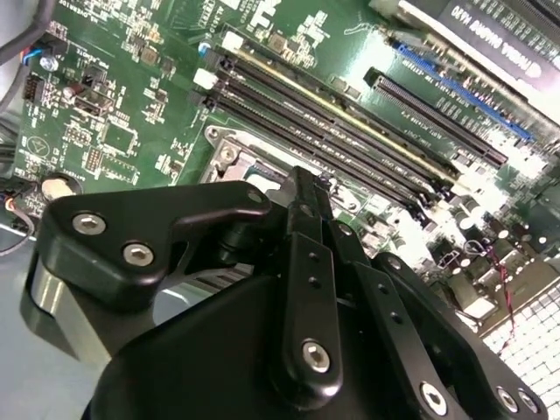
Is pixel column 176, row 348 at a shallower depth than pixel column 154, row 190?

yes

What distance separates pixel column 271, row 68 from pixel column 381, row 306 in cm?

10.5cm

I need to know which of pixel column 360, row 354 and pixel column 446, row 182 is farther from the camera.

pixel column 446, row 182

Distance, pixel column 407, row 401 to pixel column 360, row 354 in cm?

1.6cm

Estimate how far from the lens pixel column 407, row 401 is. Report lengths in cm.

6.3cm

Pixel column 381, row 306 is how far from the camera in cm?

8.5cm

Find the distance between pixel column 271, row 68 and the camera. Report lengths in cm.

14.4cm

